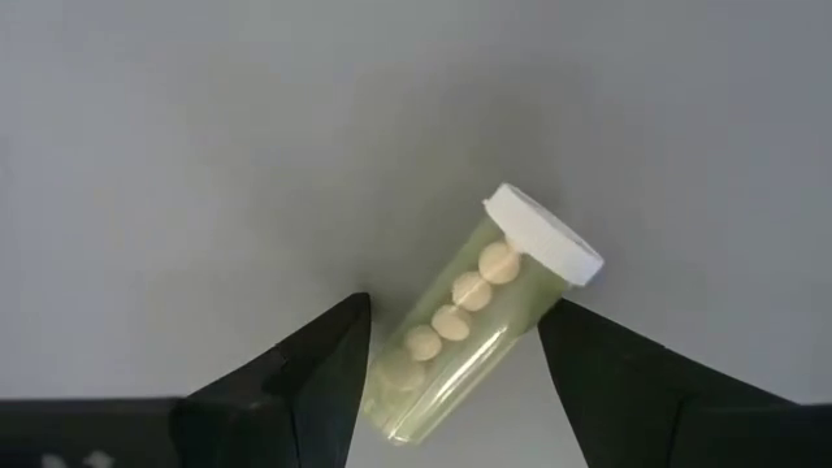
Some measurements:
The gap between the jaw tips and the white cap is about 0.033 m.
